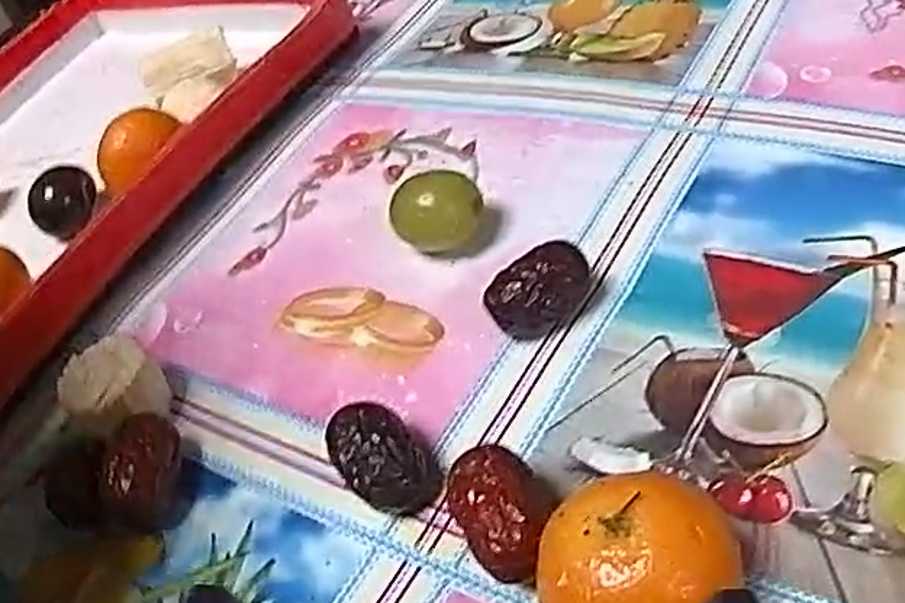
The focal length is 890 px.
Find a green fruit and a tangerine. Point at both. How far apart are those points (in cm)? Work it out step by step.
Green fruit: at (440, 209), depth ≈ 23.8 cm
Tangerine: at (134, 136), depth ≈ 29.0 cm
Offset across the image ≈ 11.6 cm
Depth offset = 29.0 − 23.8 = 5.2 cm
Distance = √(offset across the image² + depth offset²) = √(11.6² + 5.2²) = 12.7 cm
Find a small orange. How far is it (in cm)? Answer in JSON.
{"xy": [641, 550], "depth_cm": 14.1}
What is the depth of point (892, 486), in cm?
16.5
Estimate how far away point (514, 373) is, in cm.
21.4
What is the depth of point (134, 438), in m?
0.218
